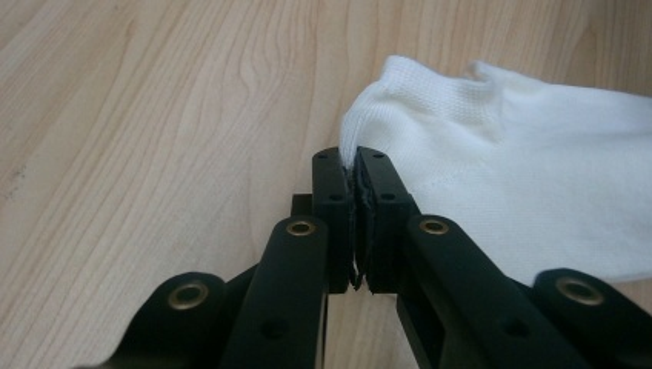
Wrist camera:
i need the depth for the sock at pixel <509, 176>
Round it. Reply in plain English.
I'd say 0.12 m.

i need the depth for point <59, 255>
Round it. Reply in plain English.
I'd say 0.14 m.

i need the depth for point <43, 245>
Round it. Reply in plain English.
I'd say 0.14 m.

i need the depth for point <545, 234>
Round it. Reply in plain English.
I'd say 0.12 m.

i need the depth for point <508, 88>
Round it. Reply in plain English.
I'd say 0.15 m.

